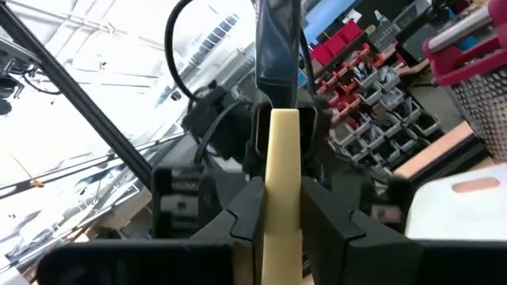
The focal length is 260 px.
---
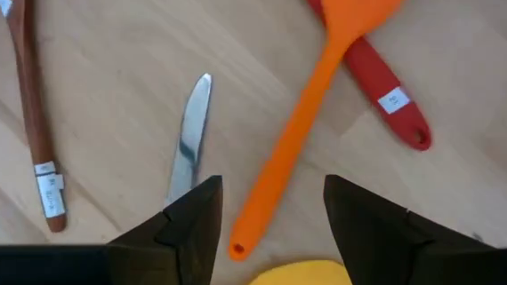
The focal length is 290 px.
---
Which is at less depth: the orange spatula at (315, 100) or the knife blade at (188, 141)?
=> orange spatula
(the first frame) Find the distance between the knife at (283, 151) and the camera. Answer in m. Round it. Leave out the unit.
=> 0.1
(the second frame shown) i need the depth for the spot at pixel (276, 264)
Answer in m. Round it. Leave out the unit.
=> 0.2
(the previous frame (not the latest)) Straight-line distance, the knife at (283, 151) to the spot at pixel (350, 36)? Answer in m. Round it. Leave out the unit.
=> 2.2
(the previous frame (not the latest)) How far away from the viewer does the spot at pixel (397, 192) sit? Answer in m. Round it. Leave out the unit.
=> 0.2
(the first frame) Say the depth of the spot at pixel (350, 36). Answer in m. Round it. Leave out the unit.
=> 2.0
